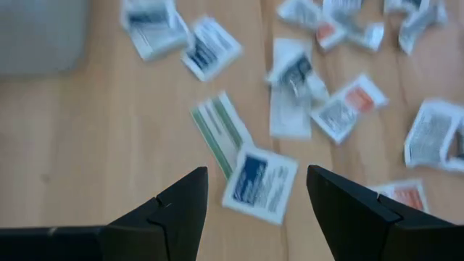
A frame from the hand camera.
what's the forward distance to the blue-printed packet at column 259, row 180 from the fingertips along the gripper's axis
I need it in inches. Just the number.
2.5
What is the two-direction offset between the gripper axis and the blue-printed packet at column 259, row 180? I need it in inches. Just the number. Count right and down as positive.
0.4, 1.7
